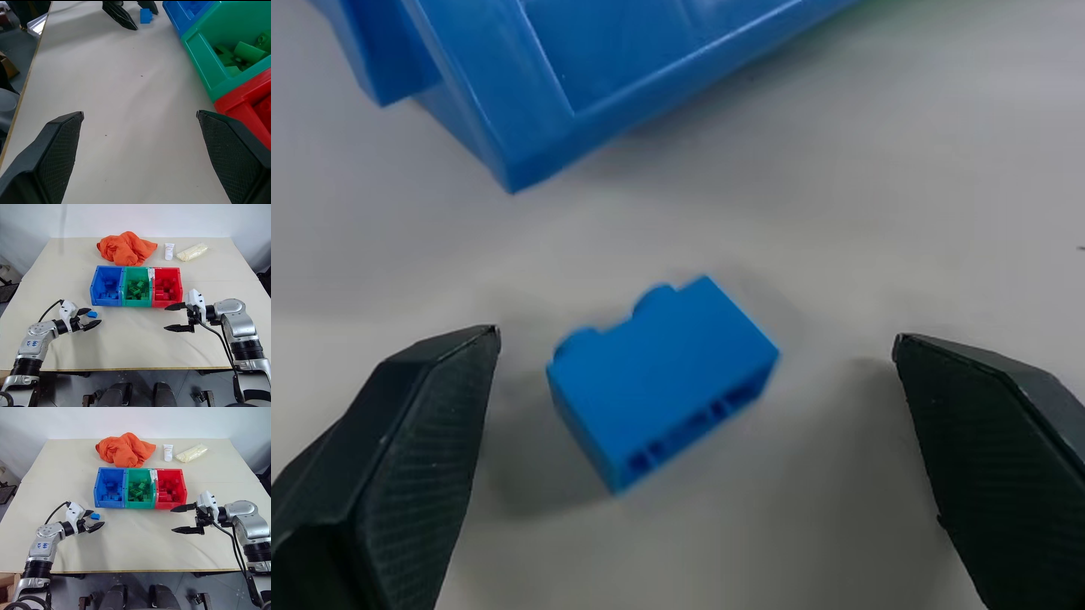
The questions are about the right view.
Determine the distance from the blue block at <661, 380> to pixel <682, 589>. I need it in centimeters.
3.0 cm

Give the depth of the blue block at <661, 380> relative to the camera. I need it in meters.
0.087 m

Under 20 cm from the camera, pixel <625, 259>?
yes

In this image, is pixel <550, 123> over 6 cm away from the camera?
yes

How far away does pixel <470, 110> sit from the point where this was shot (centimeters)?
8.6 cm

